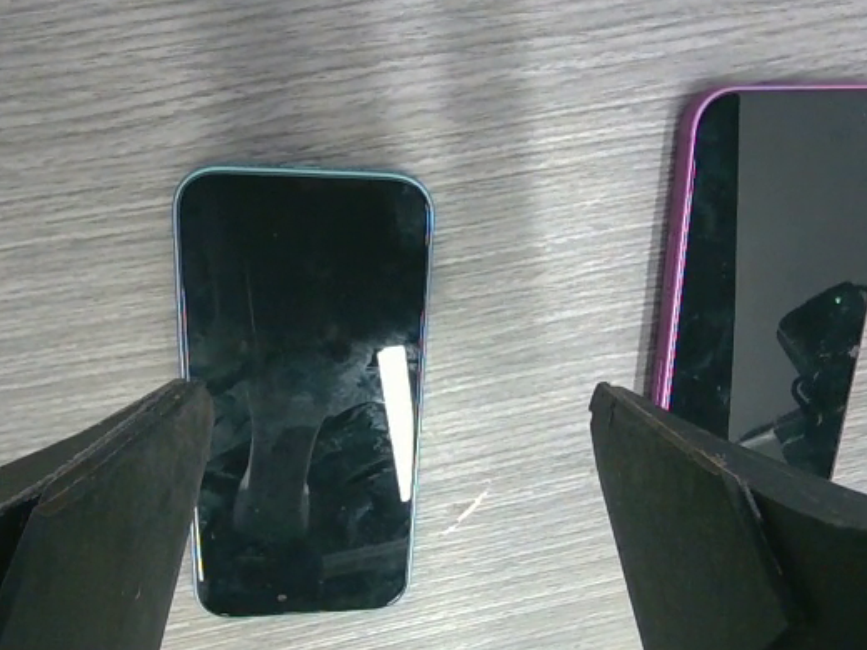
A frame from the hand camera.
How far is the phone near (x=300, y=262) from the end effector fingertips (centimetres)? 5.7 centimeters.
